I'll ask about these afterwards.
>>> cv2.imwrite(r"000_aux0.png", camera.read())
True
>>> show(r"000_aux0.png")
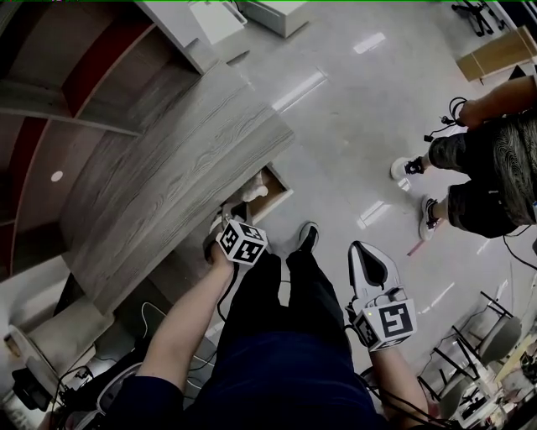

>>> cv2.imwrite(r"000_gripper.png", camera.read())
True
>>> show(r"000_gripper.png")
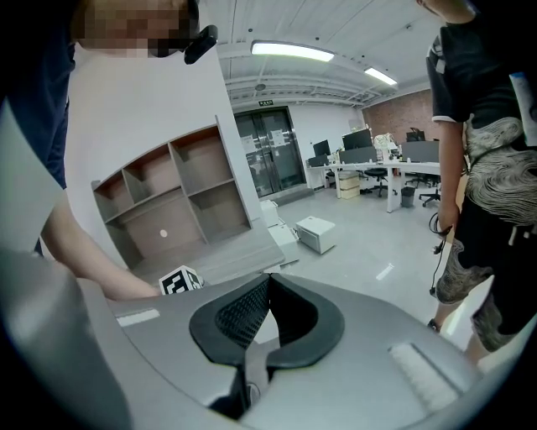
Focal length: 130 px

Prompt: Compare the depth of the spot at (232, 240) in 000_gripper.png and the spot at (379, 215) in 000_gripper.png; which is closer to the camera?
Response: the spot at (232, 240) in 000_gripper.png

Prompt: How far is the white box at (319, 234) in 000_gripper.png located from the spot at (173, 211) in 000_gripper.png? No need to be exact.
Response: 1213 mm

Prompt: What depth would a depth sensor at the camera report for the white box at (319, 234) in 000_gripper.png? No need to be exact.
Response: 1212 mm

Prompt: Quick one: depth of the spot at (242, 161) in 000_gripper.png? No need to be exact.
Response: 684 mm

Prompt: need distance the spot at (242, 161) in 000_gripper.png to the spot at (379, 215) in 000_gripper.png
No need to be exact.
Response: 2120 mm

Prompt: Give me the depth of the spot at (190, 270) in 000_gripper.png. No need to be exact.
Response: 234 mm

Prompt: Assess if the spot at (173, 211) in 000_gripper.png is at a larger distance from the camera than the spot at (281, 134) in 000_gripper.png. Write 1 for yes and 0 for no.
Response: 0

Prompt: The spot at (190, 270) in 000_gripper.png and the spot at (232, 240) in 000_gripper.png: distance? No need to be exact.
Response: 363 mm

